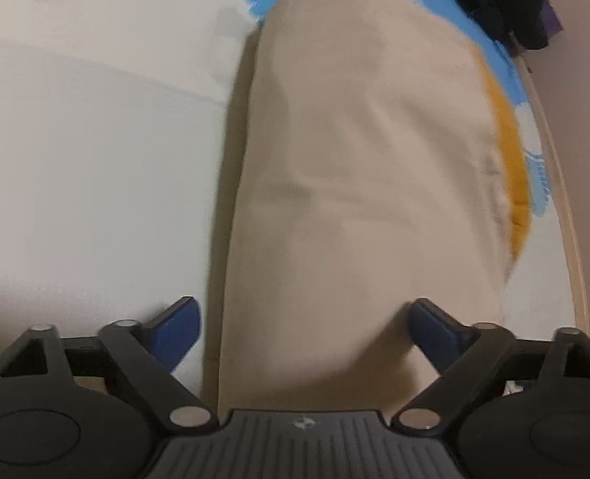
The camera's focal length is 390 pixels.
Prompt: How far away does the bed sheet at 31,153 sit from the point where this was shot? Tell me briefly.
Response: I'd estimate 141 millimetres.

Prompt: Looking at this photo, what's the depth of the spot at pixel 144,387? Tell me briefly.
Response: That's 72 millimetres.

Prompt: The spot at pixel 582,138 or the spot at pixel 377,149, farther from camera? Tell me briefly.
Response: Probably the spot at pixel 582,138.

Prompt: Give the depth of the spot at pixel 87,355 relative to the camera. Tell me briefly.
Response: The camera is 89 millimetres from the spot at pixel 87,355.

Prompt: For the log: distance between the bed sheet at 31,153 and the spot at pixel 43,111? Tell me briefly.
Response: I get 23 millimetres.

